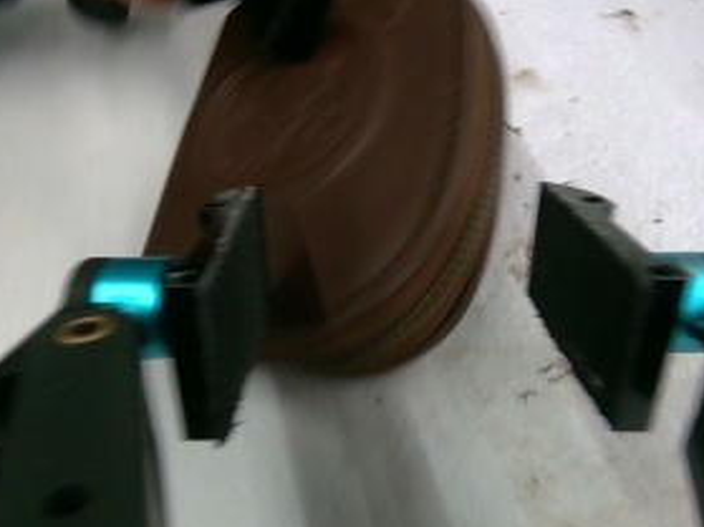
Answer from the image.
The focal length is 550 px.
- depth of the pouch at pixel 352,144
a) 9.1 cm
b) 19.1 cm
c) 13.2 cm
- c
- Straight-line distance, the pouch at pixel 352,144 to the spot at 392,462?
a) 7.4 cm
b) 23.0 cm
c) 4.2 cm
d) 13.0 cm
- a
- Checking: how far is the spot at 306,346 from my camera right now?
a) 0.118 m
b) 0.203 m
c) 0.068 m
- a
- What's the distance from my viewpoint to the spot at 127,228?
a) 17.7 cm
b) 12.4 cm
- a
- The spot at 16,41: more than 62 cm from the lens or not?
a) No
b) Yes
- a
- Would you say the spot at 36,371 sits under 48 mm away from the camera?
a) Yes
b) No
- b
